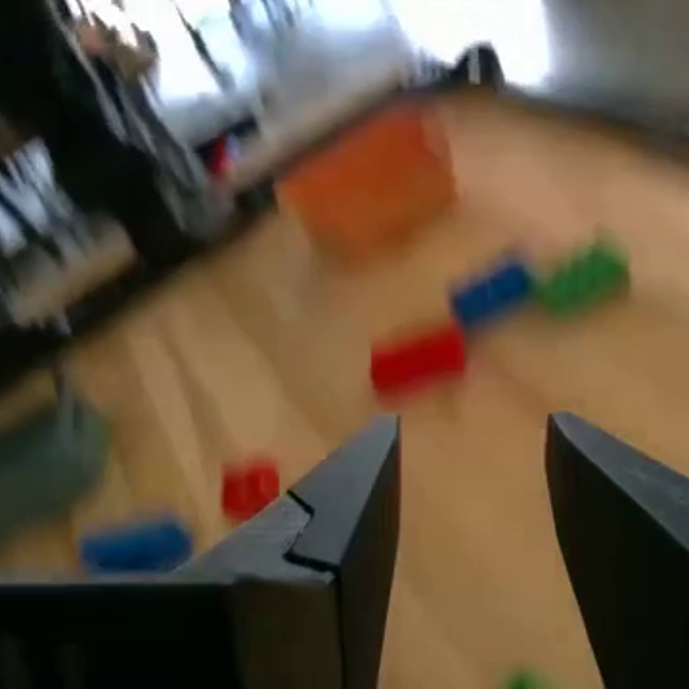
what sideways move puts the gripper in line with the blue block @ column 494, row 295?
A) left by 1.3 inches B) right by 1.3 inches
Answer: B
Are the gripper fingertips closer than 5.5 inches to the red block @ column 418, row 360?
A) Yes B) No
Answer: B
Question for the scene: gripper goes 24 inches ahead in its facing direction — is the blue block @ column 494, row 295 still beyond it?
A) Yes B) No
Answer: B
